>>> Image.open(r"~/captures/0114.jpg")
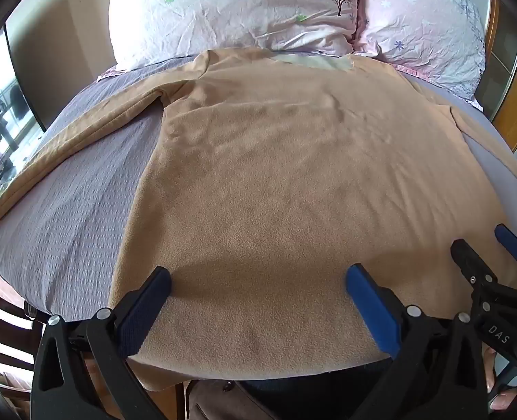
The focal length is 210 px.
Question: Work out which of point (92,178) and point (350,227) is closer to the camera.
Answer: Point (350,227)

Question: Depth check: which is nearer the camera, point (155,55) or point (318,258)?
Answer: Point (318,258)

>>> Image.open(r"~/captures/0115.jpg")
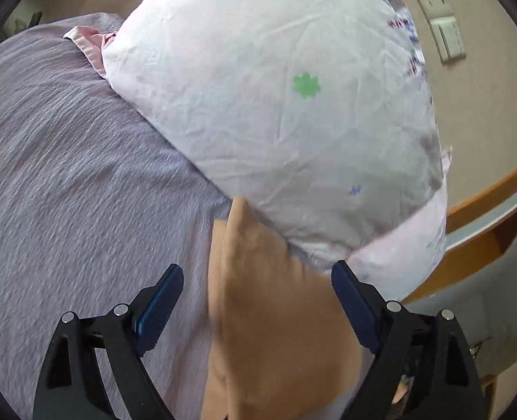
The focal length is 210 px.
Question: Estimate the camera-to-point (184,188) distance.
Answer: 18.3 cm

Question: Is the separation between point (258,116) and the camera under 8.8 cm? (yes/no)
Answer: No

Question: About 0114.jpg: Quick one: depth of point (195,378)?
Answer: 8.3 cm

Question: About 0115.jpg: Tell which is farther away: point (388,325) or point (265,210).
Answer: Point (265,210)

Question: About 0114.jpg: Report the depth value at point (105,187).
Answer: 14.6 cm

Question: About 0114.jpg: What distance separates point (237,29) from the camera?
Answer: 26.7 cm

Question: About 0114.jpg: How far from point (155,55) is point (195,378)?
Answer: 47.6 cm

